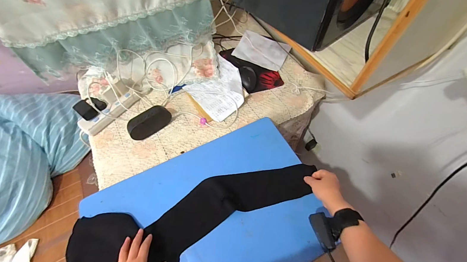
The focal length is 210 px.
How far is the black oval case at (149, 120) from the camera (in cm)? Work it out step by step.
Edges: (129, 134), (168, 111)
True span ≈ 14.8 cm
Span in pixels = √((168 - 129)² + (134 - 111)²) = 45 px
Distance = focal length × true span / span in pixels = 210 × 14.8 / 45 = 69.1 cm
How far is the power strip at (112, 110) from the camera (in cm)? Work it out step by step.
Edges: (81, 130), (138, 97)
True span ≈ 22.3 cm
Span in pixels = √((138 - 81)² + (130 - 97)²) = 66 px
Distance = focal length × true span / span in pixels = 210 × 22.3 / 66 = 71.0 cm
